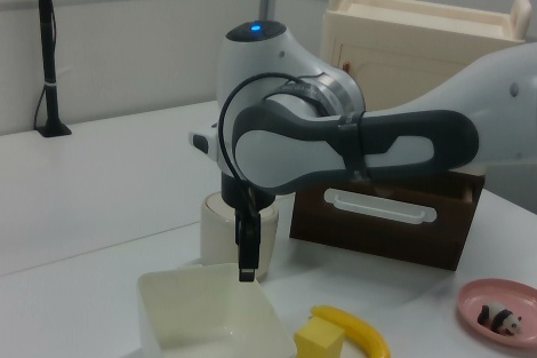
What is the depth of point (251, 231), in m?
0.906
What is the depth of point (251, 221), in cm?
92.8
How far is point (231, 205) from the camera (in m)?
0.918
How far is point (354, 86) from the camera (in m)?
0.782
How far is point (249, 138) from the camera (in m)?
0.715
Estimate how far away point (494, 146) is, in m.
0.637
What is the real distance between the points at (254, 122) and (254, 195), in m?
0.194
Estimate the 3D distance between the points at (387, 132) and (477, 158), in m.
0.086
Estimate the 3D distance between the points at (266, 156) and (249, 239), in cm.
21.1
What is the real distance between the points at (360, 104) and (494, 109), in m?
0.194
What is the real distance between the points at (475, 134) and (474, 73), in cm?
5.8
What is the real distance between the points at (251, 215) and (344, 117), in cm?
26.7
